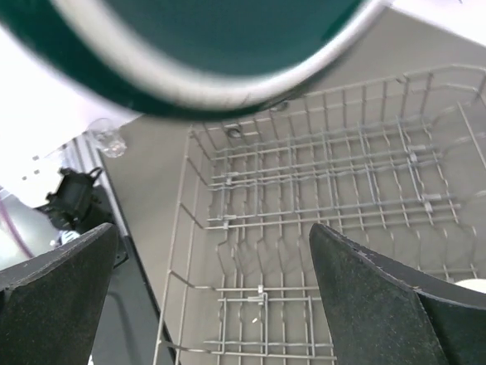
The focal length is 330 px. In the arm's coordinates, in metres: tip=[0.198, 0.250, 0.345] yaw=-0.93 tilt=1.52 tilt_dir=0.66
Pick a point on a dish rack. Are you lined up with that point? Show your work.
Dish rack: at (378, 159)
Where the gripper would land if lowered vertically: (292, 354)
Gap right in the picture: about 0.170 m
Gap up in the picture: about 0.263 m
Picture right, in the arm's axes = (cos(yaw), sin(yaw)) = (cos(-0.93), sin(-0.93)) = (0.598, -0.802)
Picture up, in the arm's axes = (-sin(yaw), cos(yaw)) = (0.802, 0.598)
Move = gap right * picture right + gap up * picture up = 0.170 * (0.598, -0.802) + 0.263 * (0.802, 0.598) = (0.313, 0.021) m
Target = tip + move = (0.198, 0.250) + (0.313, 0.021) = (0.511, 0.271) m
Length of the move = sqrt(0.313^2 + 0.021^2) = 0.314 m
Lined up (within 0.02 m)? 0.314 >= 0.02, so no
